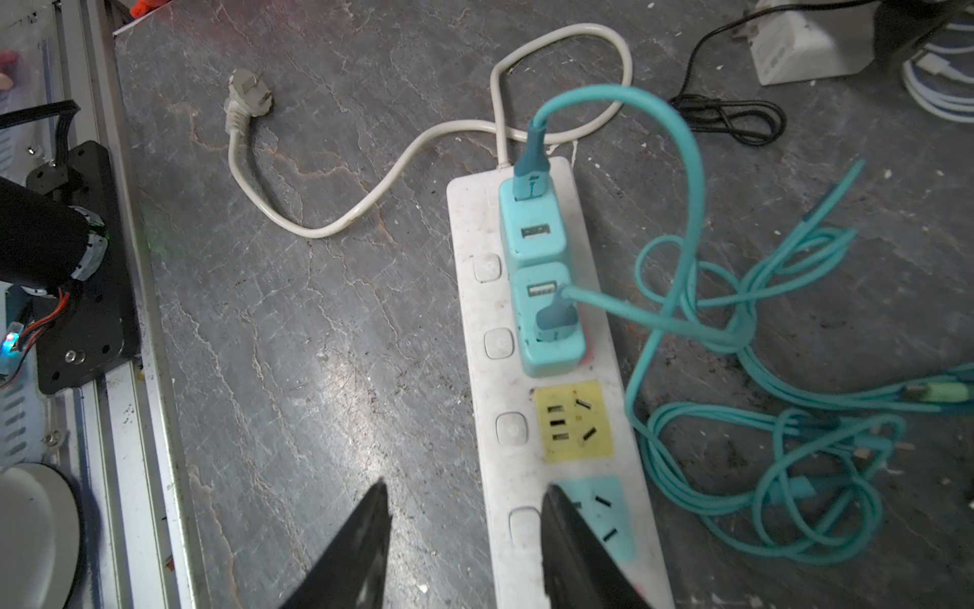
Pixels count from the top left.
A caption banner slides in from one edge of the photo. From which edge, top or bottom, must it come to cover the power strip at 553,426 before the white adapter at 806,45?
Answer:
bottom
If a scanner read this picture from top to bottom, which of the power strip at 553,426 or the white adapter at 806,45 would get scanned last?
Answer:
the power strip
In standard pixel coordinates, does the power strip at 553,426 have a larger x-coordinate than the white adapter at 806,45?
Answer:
no
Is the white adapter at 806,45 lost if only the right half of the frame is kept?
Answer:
no
